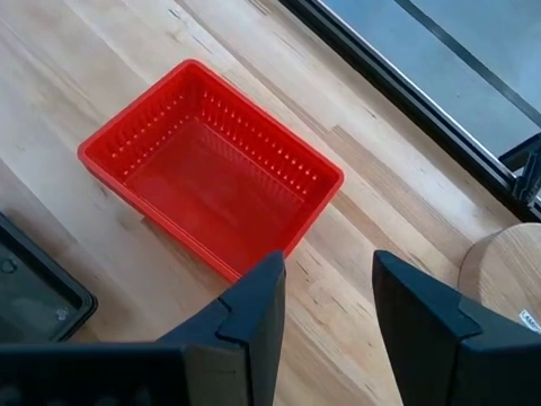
The surface at (x=147, y=128) and the surface at (x=334, y=79): how much farther off is the second one (inches)? Format: JSON
Answer: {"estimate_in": 3.9}
In this picture, how far from the camera is the red basket at (x=207, y=169) (inches)? Format: JSON
Answer: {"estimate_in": 13.0}
Which object, the surface at (x=530, y=340) or the surface at (x=482, y=212), has more distance to the camera? Format: JSON
Answer: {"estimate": "surface at (x=482, y=212)"}
